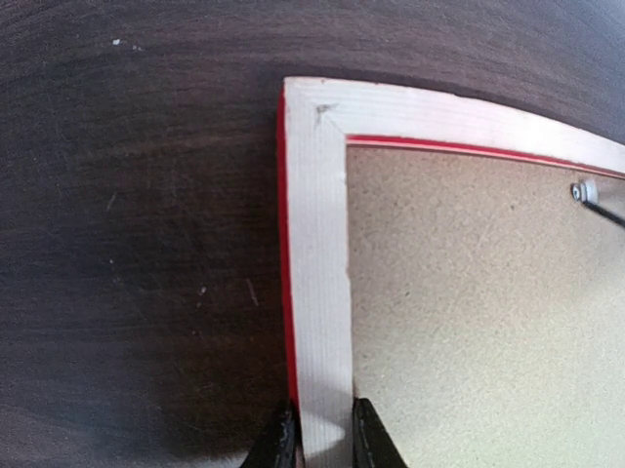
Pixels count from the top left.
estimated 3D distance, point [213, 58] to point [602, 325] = 21.3 cm
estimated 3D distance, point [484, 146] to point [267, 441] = 10.5 cm
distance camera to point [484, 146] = 9.4 cm
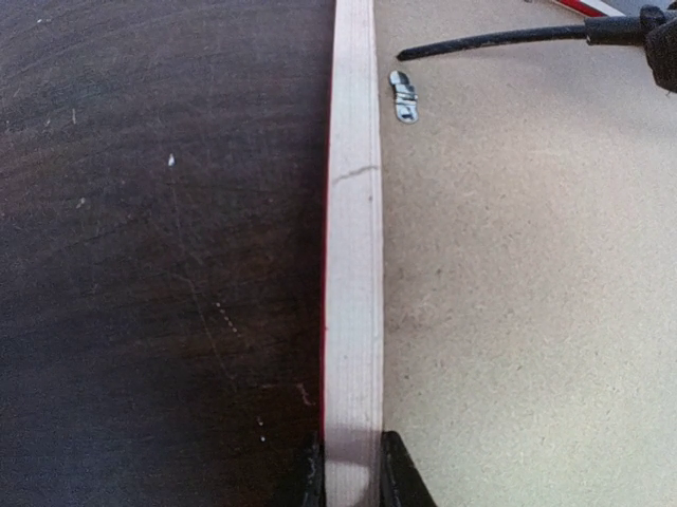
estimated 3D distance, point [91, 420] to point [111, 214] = 7.3 cm
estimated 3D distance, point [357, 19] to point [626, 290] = 15.6 cm
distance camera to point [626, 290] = 11.6 cm
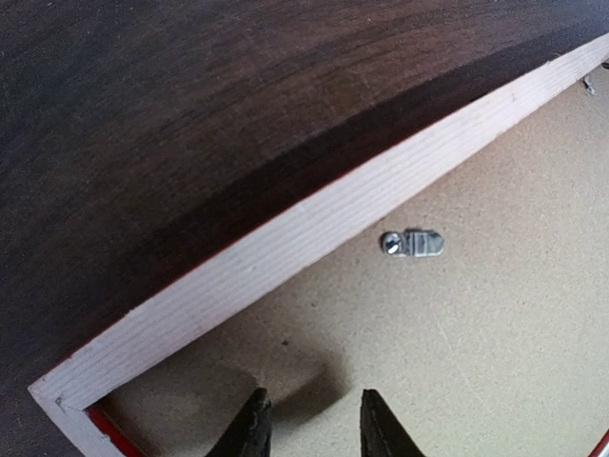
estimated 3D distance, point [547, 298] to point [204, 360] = 15.2 cm
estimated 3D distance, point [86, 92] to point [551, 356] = 24.0 cm
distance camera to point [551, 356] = 13.0 cm
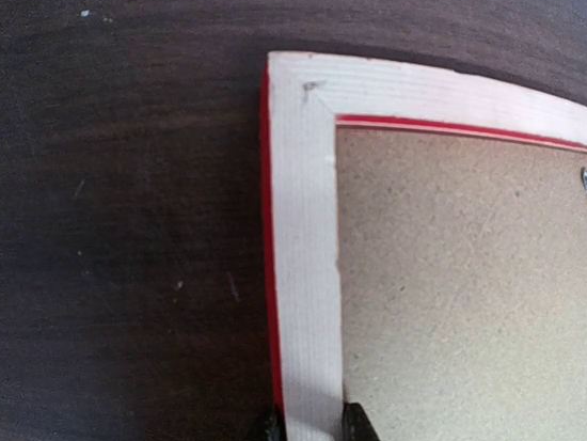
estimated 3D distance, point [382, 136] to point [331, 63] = 2.6 cm
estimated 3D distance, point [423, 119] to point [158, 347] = 9.6 cm
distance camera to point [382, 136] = 9.6 cm
